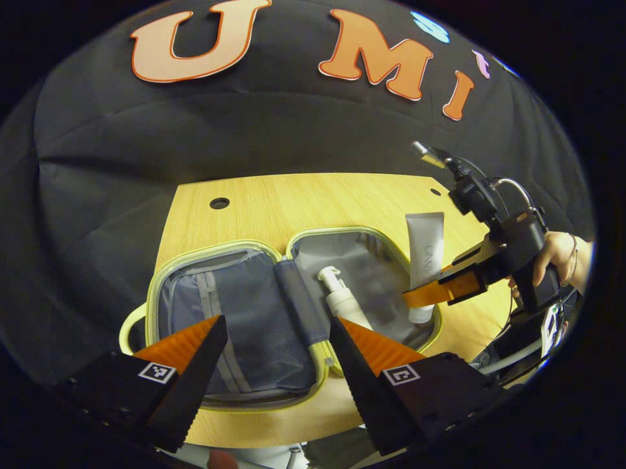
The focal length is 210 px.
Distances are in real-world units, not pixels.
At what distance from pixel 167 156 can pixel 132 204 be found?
0.224m

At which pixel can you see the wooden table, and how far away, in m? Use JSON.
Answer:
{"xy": [281, 202], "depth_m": 0.616}

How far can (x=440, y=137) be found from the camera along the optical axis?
0.568 metres

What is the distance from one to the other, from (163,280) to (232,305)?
13.3cm

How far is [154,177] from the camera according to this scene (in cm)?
49.5

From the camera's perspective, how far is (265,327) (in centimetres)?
26.9

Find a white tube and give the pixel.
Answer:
(426, 255)

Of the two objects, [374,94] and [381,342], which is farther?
[374,94]

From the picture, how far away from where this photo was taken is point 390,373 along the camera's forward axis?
6.5 centimetres

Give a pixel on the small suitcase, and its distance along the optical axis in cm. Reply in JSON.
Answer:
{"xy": [219, 251], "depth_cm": 34.7}

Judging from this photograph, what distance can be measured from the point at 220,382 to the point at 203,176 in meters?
0.646

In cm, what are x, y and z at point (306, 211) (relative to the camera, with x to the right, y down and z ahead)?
(-1.7, -7.6, 60.0)

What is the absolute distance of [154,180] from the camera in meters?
0.506

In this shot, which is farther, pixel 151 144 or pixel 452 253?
pixel 452 253

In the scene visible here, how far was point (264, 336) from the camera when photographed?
259 millimetres

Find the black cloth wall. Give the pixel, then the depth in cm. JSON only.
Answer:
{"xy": [124, 149], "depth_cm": 35.0}

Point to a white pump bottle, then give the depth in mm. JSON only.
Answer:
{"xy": [344, 303], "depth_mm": 325}

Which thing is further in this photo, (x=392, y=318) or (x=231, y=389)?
(x=392, y=318)

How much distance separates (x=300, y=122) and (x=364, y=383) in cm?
62.7

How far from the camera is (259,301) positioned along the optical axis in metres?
0.301

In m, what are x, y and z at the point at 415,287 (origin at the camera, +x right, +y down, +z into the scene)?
(0.155, 0.087, 0.276)

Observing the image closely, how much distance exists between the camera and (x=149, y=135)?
0.367 metres
